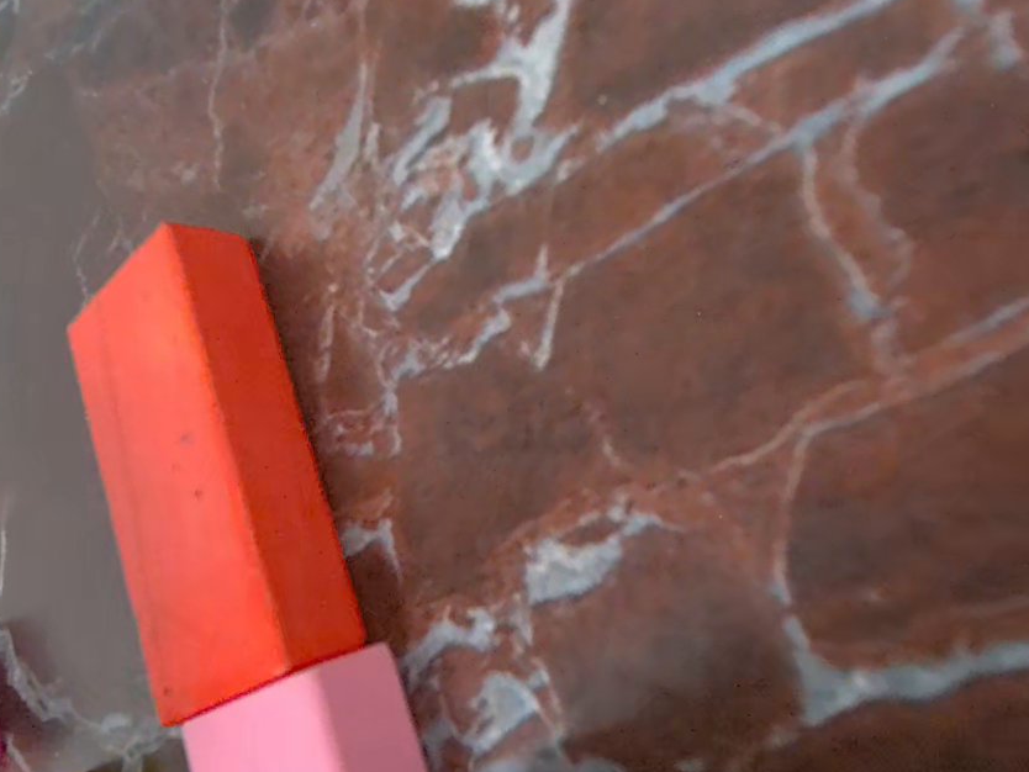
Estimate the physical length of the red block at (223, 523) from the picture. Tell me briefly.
It's 0.059 m long.
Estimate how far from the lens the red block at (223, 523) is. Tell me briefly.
0.107 m, roughly.
